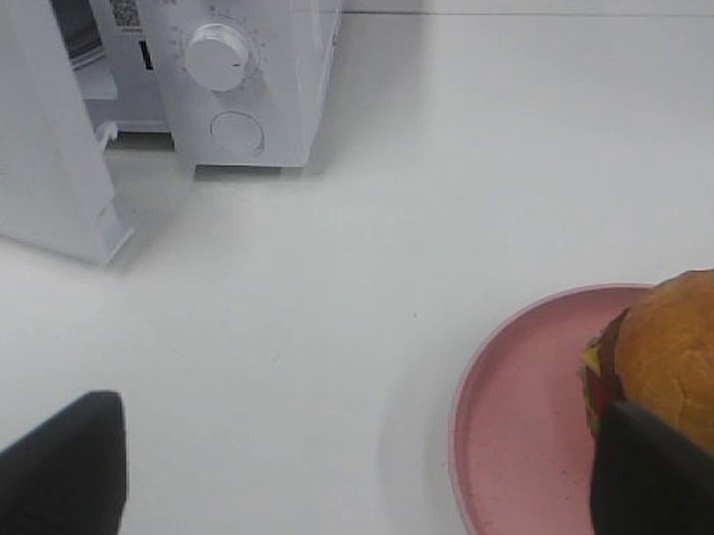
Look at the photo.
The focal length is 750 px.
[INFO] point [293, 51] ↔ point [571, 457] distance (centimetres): 27.9
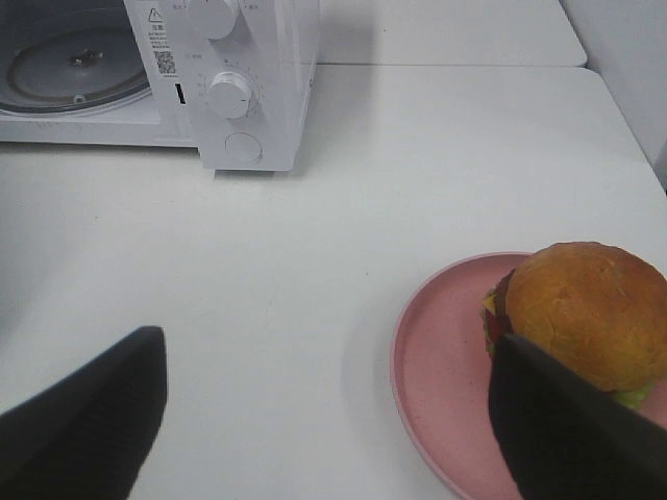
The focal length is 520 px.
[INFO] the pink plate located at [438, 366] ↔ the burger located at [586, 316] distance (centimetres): 11.2
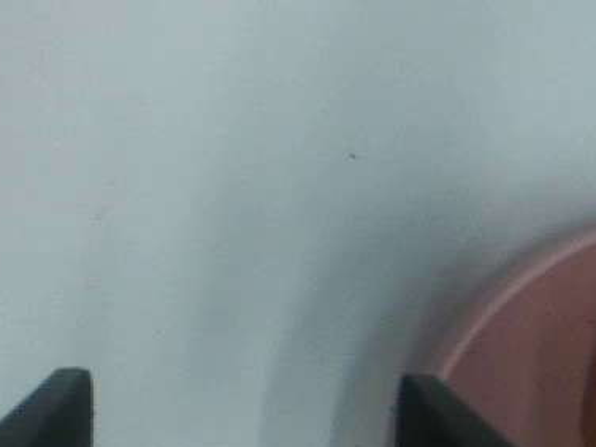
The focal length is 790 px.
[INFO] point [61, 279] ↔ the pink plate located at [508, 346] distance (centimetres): 14.7
